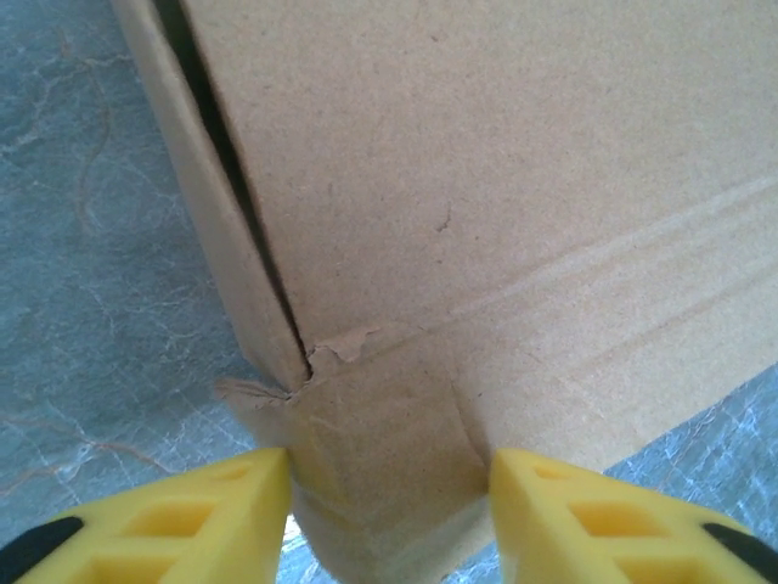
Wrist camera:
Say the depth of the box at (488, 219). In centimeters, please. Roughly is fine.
9 centimetres

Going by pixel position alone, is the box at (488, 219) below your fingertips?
no

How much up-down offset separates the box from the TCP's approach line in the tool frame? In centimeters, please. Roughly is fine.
up by 5 centimetres

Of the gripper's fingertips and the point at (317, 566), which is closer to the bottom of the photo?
the point at (317, 566)

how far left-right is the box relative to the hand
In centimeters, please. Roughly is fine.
right by 2 centimetres

